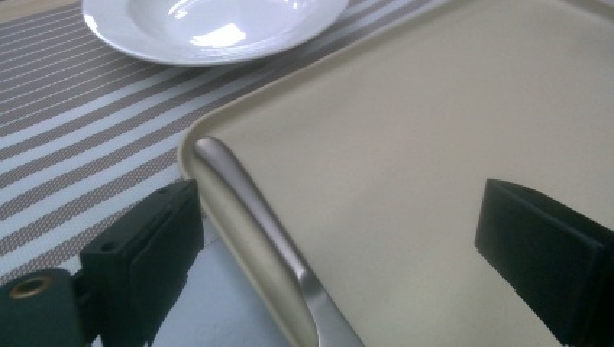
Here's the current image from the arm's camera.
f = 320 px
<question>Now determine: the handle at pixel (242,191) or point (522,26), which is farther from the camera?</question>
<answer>Point (522,26)</answer>
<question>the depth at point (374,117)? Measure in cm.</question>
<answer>Approximately 21.3 cm</answer>
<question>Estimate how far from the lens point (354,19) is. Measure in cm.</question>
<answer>Approximately 28.0 cm</answer>
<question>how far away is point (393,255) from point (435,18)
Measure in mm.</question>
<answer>Approximately 222 mm</answer>
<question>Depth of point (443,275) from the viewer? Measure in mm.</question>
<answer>Approximately 157 mm</answer>
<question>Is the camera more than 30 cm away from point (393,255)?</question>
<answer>No</answer>
